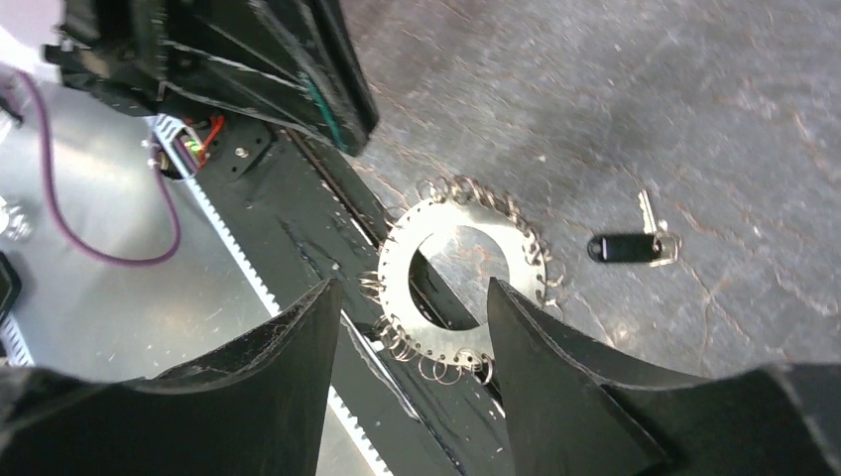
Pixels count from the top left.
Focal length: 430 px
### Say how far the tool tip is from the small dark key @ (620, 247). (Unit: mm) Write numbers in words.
two hundred fifteen millimetres

